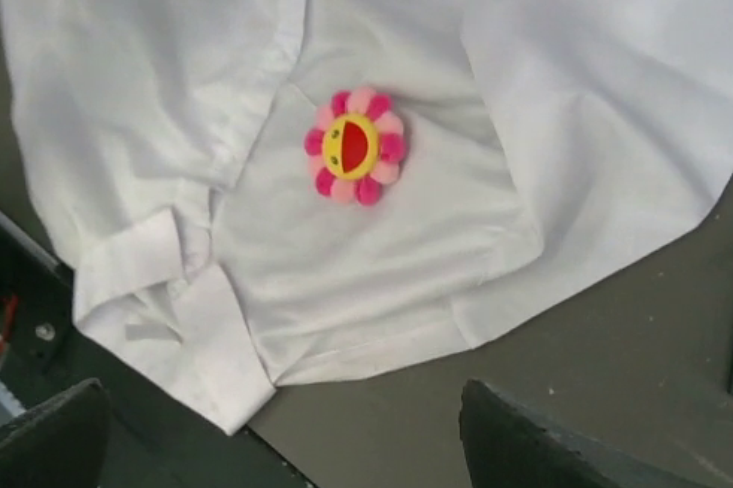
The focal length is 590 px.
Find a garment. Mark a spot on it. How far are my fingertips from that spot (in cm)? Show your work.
Where the fingertips would meet: pixel (283, 388), depth ≈ 14.9 cm
Garment: pixel (582, 91), depth ≈ 28.7 cm
Forward = object depth - fingertip depth = 28.7 - 14.9 = 13.8 cm
Right of the fingertips ≈ 14.4 cm
Down from the fingertips ≈ -12.8 cm
Straight-line distance = √(forward² + right² + down²) = √(13.8² + 14.4² + (-12.8)²) = 23.7 cm
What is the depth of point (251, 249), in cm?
40.2
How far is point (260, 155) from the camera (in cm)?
40.3
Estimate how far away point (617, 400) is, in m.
0.309
